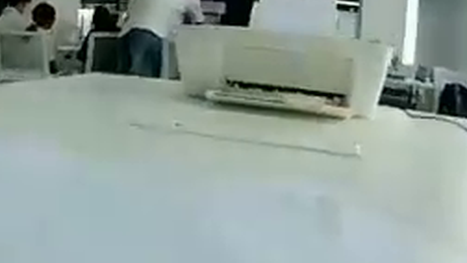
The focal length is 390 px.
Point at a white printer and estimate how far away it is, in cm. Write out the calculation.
Position in the image: (328, 76)
Opposite edges: (178, 56), (382, 83)
Apparent span = √((382 - 178)² + (83 - 56)²) = 206 px
Actual span ≈ 40.6 cm
Distance = focal length × actual span / apparent span = 390 × 40.6 / 206 = 76.9 cm
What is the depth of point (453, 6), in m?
4.744
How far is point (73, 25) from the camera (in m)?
5.853
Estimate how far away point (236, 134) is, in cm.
50.9
